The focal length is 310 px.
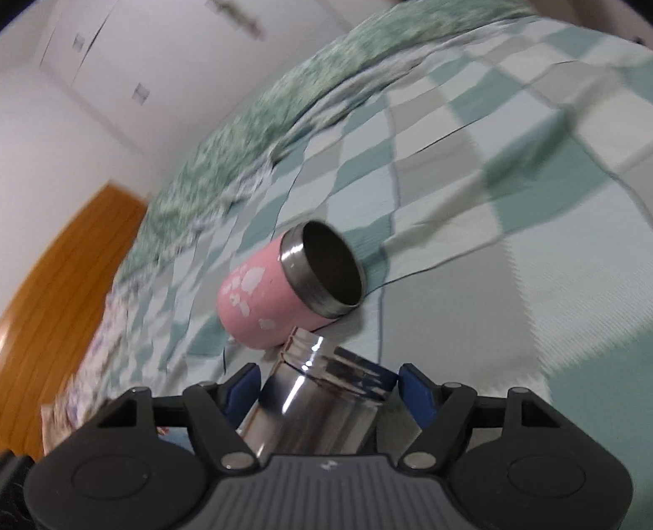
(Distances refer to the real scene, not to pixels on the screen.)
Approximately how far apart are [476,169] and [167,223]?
3.484 ft

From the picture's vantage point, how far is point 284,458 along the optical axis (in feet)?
0.179

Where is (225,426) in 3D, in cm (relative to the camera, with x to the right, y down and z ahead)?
(-2.5, 4.0, 6.7)

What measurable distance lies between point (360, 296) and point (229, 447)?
17.9cm

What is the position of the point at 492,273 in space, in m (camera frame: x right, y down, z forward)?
(0.102, 0.003, 0.172)

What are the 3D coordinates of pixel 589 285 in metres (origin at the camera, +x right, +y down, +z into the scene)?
(0.137, 0.006, 0.120)

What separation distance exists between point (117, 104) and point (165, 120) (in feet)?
1.521

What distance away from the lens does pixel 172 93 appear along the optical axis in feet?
5.520

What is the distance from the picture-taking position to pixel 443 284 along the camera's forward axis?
0.195m

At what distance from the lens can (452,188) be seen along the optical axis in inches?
9.48

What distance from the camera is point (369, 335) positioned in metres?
0.210

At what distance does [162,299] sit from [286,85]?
2.139 feet

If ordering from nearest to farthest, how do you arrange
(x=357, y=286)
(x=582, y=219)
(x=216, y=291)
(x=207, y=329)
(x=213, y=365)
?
(x=582, y=219) < (x=357, y=286) < (x=213, y=365) < (x=207, y=329) < (x=216, y=291)

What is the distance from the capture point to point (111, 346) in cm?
90.4

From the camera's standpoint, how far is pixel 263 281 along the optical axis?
0.719 feet

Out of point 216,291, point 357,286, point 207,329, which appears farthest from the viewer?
point 216,291

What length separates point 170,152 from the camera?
6.590 feet

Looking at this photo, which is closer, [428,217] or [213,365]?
[428,217]

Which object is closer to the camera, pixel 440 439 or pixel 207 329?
pixel 440 439

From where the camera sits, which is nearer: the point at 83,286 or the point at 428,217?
the point at 428,217

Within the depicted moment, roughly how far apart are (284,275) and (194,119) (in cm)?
209.1

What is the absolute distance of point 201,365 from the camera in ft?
1.138

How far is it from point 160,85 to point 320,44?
3.575ft
